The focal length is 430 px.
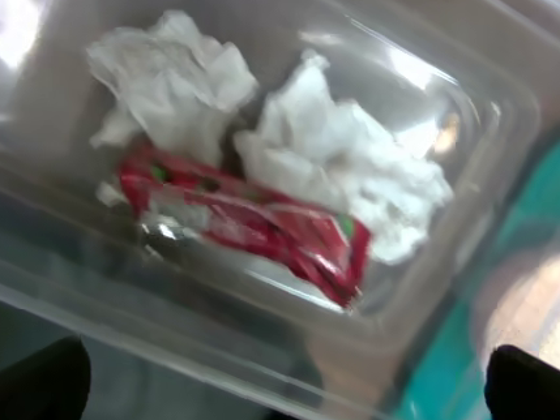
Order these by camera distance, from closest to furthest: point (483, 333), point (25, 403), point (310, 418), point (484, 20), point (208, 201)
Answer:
point (25, 403), point (208, 201), point (484, 20), point (483, 333), point (310, 418)

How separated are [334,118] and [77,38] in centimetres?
14.7

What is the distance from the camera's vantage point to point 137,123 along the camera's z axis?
24.0 cm

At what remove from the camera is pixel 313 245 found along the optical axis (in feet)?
0.74

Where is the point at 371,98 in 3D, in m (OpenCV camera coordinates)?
(0.053, -0.065, 0.246)

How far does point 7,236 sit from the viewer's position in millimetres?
257

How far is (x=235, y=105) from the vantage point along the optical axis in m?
0.23

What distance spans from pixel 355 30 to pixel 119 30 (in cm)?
13.1

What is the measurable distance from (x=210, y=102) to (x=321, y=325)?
0.16 metres

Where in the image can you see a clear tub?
(524, 93)

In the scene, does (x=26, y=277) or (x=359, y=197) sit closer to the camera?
(x=359, y=197)

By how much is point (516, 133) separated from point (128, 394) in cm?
30.1

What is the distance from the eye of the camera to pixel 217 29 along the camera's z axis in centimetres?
23.6

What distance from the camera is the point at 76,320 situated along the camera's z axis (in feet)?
0.89

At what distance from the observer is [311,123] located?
23.0 cm

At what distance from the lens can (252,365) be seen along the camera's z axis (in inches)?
11.14

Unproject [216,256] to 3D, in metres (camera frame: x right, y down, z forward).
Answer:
(-0.040, 0.029, 0.266)

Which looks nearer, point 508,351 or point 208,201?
point 508,351
